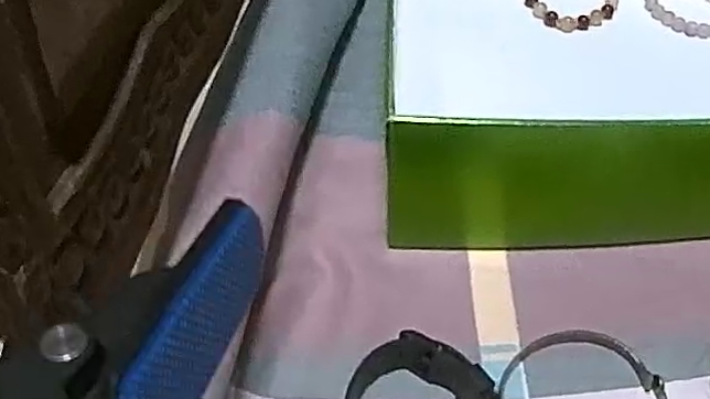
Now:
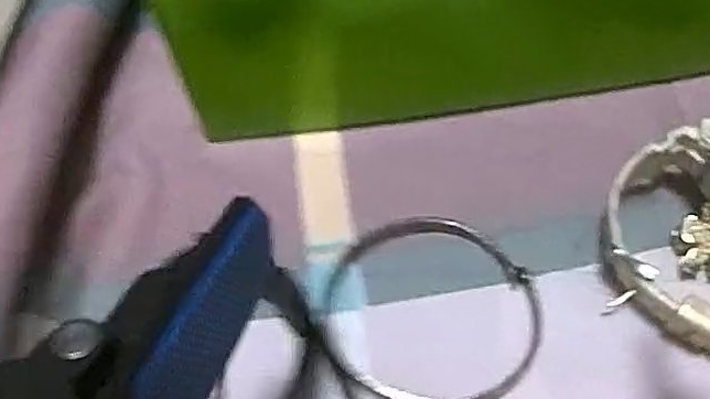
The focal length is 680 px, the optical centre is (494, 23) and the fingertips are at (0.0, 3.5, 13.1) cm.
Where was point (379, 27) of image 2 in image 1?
[542, 174]
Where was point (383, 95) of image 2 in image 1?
[541, 226]
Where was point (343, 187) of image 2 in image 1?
[509, 299]
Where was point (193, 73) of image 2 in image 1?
[396, 196]
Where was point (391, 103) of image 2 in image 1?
[548, 233]
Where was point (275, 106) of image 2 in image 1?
[453, 226]
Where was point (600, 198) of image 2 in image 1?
out of view
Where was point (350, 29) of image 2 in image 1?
[519, 173]
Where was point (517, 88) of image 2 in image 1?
[649, 230]
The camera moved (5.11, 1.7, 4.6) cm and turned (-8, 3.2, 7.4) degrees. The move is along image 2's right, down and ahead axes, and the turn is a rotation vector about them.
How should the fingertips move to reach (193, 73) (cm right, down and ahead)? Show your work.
In image 1: (396, 196)
Lens distortion: too large to triangulate
Depth ≈ 18.9 cm
Right of the camera ≈ -9.0 cm
Down from the camera ≈ 1.5 cm
Offset = (right, down, depth) − fingertips = (-9.0, 1.5, 18.9) − (0.0, 3.5, 13.1) = (-9.0, -2.0, 5.8) cm
Between the fingers? no
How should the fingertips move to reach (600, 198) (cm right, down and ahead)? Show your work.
In image 1: out of view, so can't triangulate
Depth ≈ 20.9 cm
Right of the camera ≈ 3.4 cm
Down from the camera ≈ 5.6 cm
Offset = (right, down, depth) − fingertips = (3.4, 5.6, 20.9) − (0.0, 3.5, 13.1) = (3.4, 2.1, 7.8) cm
Between the fingers? no
